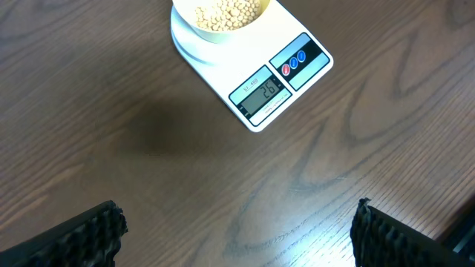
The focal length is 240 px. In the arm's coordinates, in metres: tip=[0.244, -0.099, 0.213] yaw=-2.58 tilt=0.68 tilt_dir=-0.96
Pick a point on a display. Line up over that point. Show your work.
Display: at (261, 91)
Where the gripper would land: (244, 197)
Offset right in the image ≈ 0.022 m
Offset up in the image ≈ 0.136 m
Image right, in the arm's axes = (cos(yaw), sin(yaw)) = (cos(-2.58), sin(-2.58)) = (-0.846, -0.533)
Image up, in the arm's axes = (-sin(yaw), cos(yaw)) = (0.533, -0.846)
Move = offset right × image right + offset up × image up = 0.022 × (-0.846, -0.533) + 0.136 × (0.533, -0.846) = (0.054, -0.127) m
Goal = tip + move = (0.244, -0.099) + (0.054, -0.127) = (0.298, -0.226) m
Distance to move = √(0.054² + (-0.127)²) = 0.138 m
Lined up before moving (within 0.02 m)? 0.138 ≥ 0.02, so no
